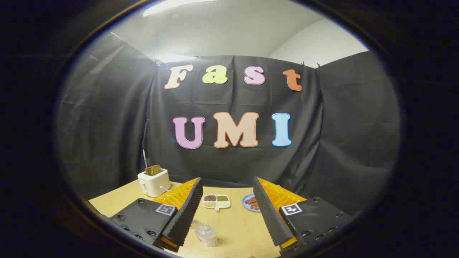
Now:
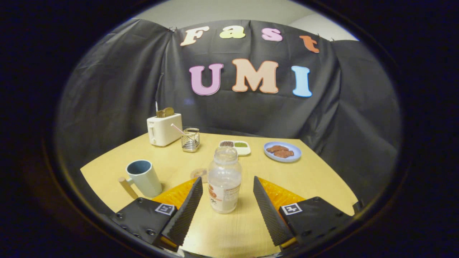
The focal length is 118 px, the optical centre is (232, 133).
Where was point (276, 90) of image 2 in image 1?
[256, 143]
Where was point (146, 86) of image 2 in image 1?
[133, 132]
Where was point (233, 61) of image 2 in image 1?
[215, 116]
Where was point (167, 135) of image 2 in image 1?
[157, 189]
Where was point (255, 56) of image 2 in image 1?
[236, 107]
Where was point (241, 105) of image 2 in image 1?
[222, 158]
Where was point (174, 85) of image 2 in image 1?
[159, 134]
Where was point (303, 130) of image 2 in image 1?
[283, 175]
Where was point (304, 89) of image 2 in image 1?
[283, 139]
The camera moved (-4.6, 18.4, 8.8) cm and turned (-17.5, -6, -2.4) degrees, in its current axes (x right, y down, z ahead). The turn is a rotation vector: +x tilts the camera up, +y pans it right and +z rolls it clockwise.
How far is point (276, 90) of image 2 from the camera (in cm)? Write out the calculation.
Match in image 1: (256, 143)
Lens distortion: too large to triangulate
Estimated depth ~ 75.6 cm
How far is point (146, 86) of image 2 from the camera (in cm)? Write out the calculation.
Match in image 1: (133, 132)
Lens distortion: too large to triangulate
Estimated depth ~ 76.2 cm
